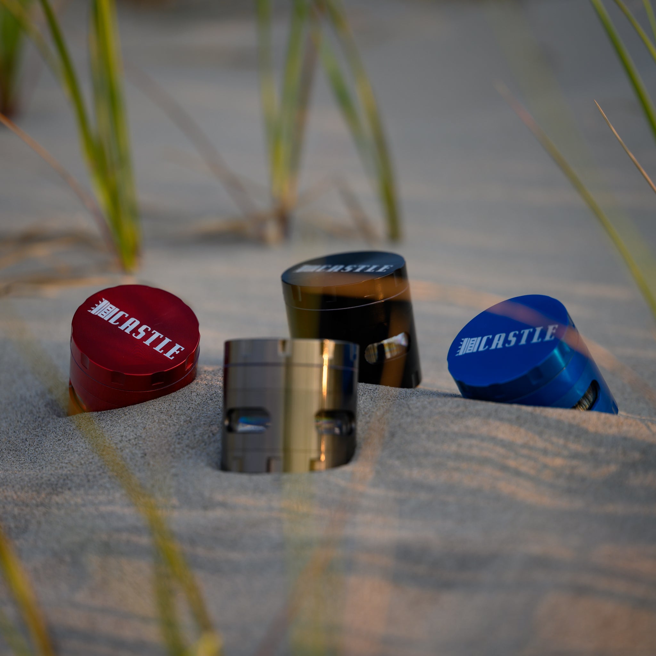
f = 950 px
Prompt: Does the width of the red metal grinder at x=130, y=348 exceed 0.1 metres? Write 1 for yes and 0 for no.
Response: 0

Prompt: Does the width of the blue metal grinder at x=528, y=357 exceed 0.061 metres? Write 1 for yes and 0 for no.
Response: 0

Prompt: Does the width of the black metal grinder at x=358, y=311 exceed 0.03 metres? Write 1 for yes and 0 for no.
Response: 1

Prompt: Does the width of the silver metal grinder at x=288, y=405 exceed 0.14 metres? Write 1 for yes and 0 for no.
Response: 0

Prompt: Which is the far one, the silver metal grinder at x=288, y=405 or the black metal grinder at x=358, y=311?
Response: The black metal grinder

